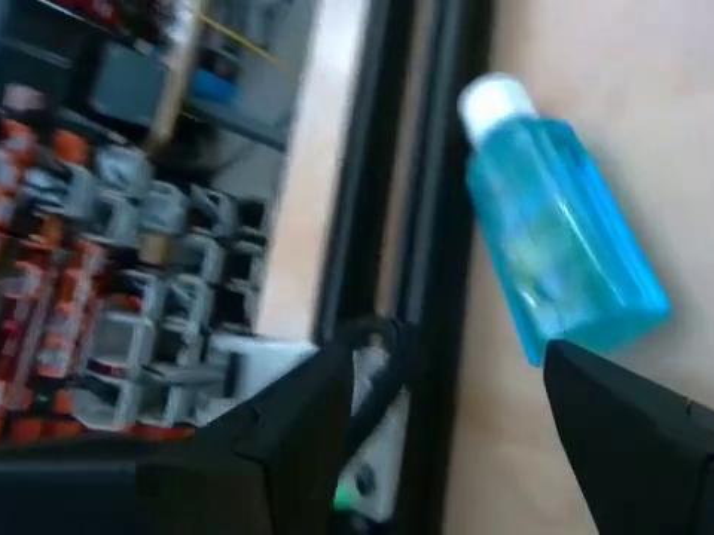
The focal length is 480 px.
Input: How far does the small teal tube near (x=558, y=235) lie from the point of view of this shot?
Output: 4.7 in
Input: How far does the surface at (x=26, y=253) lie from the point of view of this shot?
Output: 57.3 in
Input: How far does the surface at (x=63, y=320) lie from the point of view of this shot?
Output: 59.6 in
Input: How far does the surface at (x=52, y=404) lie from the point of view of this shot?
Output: 61.2 in
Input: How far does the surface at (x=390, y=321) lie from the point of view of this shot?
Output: 6.6 in
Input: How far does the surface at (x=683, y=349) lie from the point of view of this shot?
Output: 4.0 in
